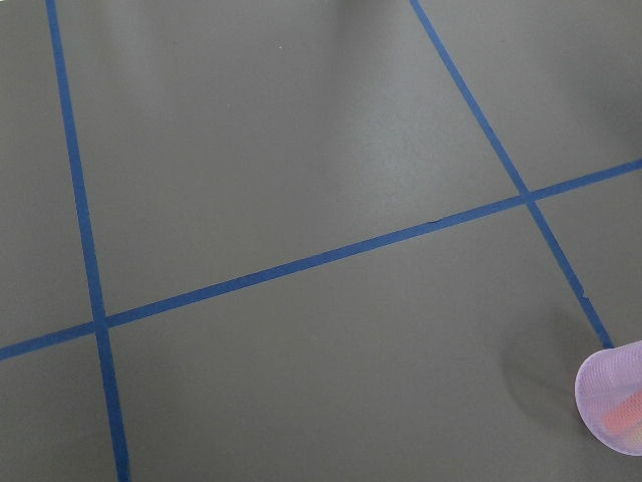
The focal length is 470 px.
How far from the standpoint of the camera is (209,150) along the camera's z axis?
456mm

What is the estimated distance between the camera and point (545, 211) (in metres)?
0.45

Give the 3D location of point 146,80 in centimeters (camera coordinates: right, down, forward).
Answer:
(-18.1, -16.9, 48.4)

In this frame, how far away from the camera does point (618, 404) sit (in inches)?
13.72

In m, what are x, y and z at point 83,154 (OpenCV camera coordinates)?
(-0.229, -0.086, 0.449)

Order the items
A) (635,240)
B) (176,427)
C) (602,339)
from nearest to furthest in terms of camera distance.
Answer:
1. (176,427)
2. (602,339)
3. (635,240)

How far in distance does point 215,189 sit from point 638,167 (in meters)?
0.42

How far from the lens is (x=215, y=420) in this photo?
0.36m

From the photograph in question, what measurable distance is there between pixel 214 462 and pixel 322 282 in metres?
0.17

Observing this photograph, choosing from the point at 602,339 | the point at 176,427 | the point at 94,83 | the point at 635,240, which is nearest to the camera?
the point at 176,427

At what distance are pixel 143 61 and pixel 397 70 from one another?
271 millimetres

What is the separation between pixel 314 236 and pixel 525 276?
0.634 ft

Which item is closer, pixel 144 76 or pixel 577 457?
pixel 577 457

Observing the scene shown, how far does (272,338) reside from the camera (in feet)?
1.28

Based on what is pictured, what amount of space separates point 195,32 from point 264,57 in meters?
0.08

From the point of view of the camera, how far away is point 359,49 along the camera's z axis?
0.51 meters

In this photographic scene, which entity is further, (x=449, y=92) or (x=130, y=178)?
(x=449, y=92)

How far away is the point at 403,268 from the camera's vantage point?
0.42 meters

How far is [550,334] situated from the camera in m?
0.40

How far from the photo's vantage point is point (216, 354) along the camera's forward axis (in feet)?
1.25

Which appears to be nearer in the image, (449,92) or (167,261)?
(167,261)

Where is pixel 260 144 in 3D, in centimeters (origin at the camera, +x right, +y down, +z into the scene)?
(-6.0, -9.8, 46.1)

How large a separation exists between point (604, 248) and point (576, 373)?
0.12 meters
